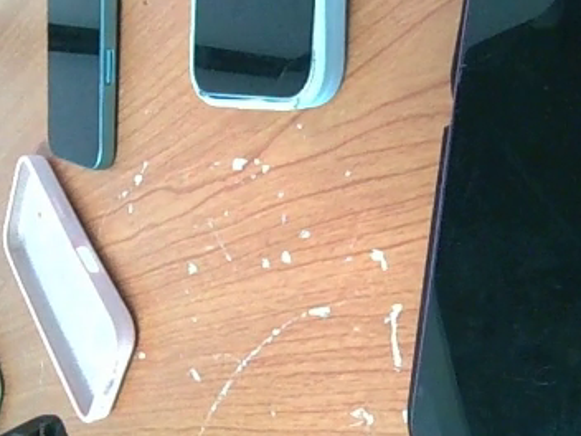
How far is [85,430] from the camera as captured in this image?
0.382m

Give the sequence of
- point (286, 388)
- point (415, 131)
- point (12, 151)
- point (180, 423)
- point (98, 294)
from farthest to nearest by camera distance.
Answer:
point (12, 151)
point (98, 294)
point (180, 423)
point (286, 388)
point (415, 131)

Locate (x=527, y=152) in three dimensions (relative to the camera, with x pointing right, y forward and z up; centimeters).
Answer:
(5.4, 14.3, 1.5)

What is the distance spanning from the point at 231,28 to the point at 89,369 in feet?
0.711

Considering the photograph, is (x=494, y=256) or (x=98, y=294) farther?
(x=98, y=294)

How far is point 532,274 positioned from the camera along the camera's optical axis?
0.144m

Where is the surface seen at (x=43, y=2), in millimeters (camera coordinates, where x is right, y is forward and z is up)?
(-140, 395, 124)

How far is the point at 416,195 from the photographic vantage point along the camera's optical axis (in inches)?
7.28

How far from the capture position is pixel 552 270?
14.0 centimetres

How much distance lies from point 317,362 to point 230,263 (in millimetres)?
59

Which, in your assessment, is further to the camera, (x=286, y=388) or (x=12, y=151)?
(x=12, y=151)

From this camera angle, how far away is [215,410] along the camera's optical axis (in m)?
0.275

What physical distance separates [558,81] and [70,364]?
319 mm

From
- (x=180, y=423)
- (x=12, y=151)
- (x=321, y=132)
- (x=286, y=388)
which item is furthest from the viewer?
(x=12, y=151)

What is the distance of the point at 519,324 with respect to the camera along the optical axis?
0.147m

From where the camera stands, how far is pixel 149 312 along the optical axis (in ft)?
1.033

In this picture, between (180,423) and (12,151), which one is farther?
(12,151)

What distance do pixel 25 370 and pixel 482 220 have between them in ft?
1.270

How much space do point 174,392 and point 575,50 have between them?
0.233m

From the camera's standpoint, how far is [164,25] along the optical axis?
29.1cm

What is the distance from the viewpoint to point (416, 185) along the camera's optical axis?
0.185m

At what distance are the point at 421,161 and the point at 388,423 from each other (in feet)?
0.269

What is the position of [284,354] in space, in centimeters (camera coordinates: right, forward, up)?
(-0.2, 23.7, -5.0)
